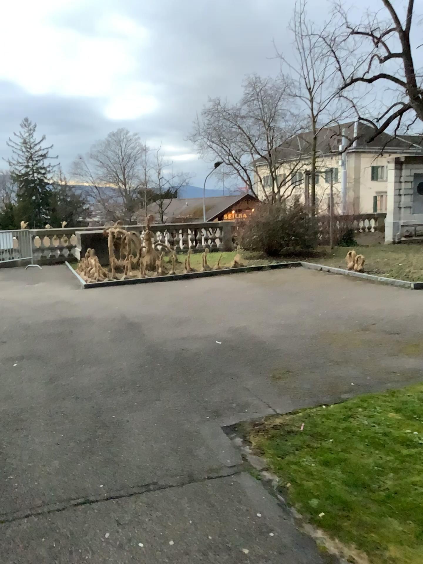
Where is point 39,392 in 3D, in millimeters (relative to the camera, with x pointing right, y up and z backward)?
(-1386, -943, -3803)

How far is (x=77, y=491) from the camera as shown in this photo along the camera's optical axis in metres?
2.49

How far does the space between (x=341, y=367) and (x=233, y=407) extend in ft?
4.03

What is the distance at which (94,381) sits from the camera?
401 cm

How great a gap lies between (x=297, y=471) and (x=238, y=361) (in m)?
1.87

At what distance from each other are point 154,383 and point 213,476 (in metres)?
1.44

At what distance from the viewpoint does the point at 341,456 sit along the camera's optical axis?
2734 millimetres

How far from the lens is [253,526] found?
2207 millimetres

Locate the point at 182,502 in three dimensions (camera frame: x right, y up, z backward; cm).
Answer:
(-14, -115, -239)

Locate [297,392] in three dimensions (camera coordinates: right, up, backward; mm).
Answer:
(687, -920, -3709)

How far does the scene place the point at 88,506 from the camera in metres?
2.36

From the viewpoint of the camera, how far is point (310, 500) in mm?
2357

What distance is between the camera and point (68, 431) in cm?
313

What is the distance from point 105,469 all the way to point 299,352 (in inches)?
97.3

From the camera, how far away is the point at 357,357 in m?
4.43

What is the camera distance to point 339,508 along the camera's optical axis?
89.5 inches

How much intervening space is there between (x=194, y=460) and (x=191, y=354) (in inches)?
76.0
